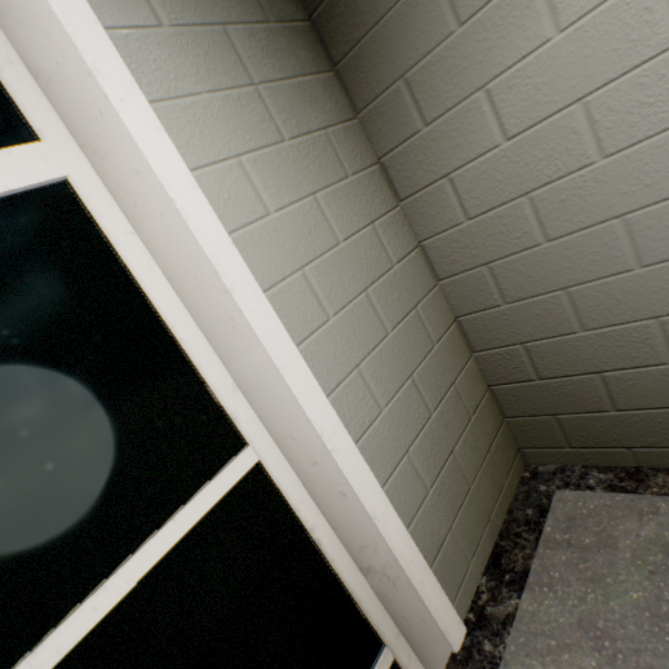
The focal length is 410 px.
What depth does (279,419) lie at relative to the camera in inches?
44.1

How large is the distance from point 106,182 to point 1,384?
524 millimetres

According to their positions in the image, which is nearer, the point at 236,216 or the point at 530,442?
the point at 236,216

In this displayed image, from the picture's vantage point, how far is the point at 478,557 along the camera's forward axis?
4.81ft

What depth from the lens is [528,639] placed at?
1.19m

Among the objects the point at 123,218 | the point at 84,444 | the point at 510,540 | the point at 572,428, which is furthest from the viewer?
the point at 572,428

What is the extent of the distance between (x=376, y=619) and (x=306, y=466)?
599 mm

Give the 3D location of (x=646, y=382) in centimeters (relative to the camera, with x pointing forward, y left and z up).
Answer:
(141, -102, -16)

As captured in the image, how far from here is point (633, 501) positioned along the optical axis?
144 cm

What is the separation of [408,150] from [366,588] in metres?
1.47

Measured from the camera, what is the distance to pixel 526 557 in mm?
1440

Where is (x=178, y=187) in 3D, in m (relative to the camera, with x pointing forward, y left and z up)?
(0.94, 0.36, 0.33)

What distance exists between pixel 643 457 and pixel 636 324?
55 centimetres

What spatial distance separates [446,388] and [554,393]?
43 cm

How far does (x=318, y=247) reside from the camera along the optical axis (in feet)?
4.08

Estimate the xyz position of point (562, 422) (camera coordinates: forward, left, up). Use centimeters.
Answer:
(165, -89, -35)

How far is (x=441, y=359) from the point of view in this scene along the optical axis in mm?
1564

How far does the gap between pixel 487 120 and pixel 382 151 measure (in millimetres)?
363

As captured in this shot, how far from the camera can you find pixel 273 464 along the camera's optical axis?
1.16 meters

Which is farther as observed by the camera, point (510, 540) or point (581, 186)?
point (510, 540)

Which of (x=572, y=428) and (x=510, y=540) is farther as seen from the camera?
(x=572, y=428)

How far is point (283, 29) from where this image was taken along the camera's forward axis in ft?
4.42

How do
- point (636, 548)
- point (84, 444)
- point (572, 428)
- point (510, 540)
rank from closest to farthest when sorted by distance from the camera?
point (84, 444) → point (636, 548) → point (510, 540) → point (572, 428)
